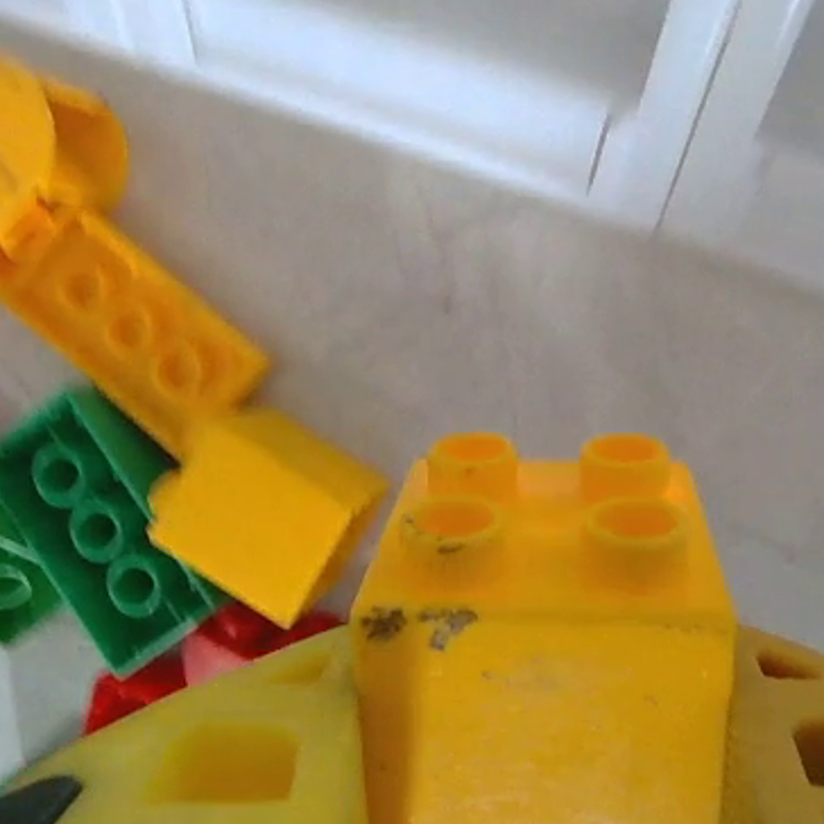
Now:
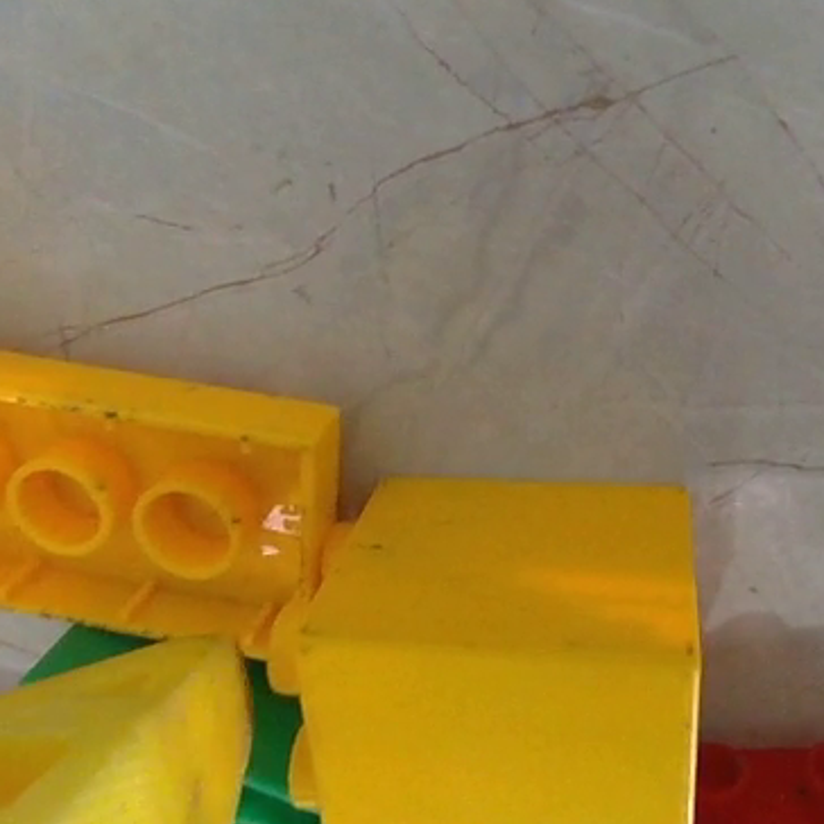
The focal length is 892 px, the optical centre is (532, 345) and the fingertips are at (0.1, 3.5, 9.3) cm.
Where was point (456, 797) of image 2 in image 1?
[223, 522]
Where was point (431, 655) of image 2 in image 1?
[253, 456]
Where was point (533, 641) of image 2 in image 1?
[295, 470]
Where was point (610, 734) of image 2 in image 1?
[301, 523]
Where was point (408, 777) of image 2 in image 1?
[210, 503]
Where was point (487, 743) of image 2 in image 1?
[251, 503]
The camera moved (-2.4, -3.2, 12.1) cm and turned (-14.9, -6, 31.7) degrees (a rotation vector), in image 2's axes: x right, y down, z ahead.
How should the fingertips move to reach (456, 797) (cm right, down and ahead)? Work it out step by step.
Match in image 1: (223, 522)
Lens distortion: small
Without the rotation = (223, 522) rotated by (14.9, 6, -31.7) degrees = (398, 400)
Shift in y = 400 - 797 = -397 px
Pixels from centre = 400 - 345 = 55 px
Depth = (focal length · move down - pixels from centre · move ahead) / shift = (892 · (-3.2) - 55 · 12.1) / (-397) = (-2854.4 - 665.5) / (-397) = -3519.9 / (-397) = 8.9 cm
Right of the camera = (x - centre x) · depth / focal length = (456 - 532) · 8.9 / 892 = -0.8 cm
Down from the camera = (y - centre y) · depth / focal length = (797 - 345) · 8.9 / 892 = 4.5 cm
From the fingertips = (right, down, depth) - fingertips = (-0.8, 4.5, 8.9) - (0.1, 3.5, 9.3) = (-0.9, 1.0, -0.4) cm
Between the fingers? yes
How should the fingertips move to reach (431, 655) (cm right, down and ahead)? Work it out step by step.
Match in image 1: (253, 456)
Lens distortion: small
Without the rotation = (253, 456) rotated by (14.9, 6, -31.7) degrees = (386, 335)
Shift in y = 335 - 655 = -320 px
Pixels from centre = 335 - 345 = -10 px
Depth = (focal length · move down - pixels from centre · move ahead) / shift = (892 · (-3.2) - (-10) · 12.1) / (-320) = (-2854.4 - (-121)) / (-320) = -2733.4 / (-320) = 8.5 cm
Right of the camera = (x - centre x) · depth / focal length = (431 - 532) · 8.5 / 892 = -1.0 cm
Down from the camera = (y - centre y) · depth / focal length = (655 - 345) · 8.5 / 892 = 3.0 cm
From the fingertips = (right, down, depth) - fingertips = (-1.0, 3.0, 8.5) - (0.1, 3.5, 9.3) = (-1.1, -0.5, -0.8) cm
Between the fingers? yes
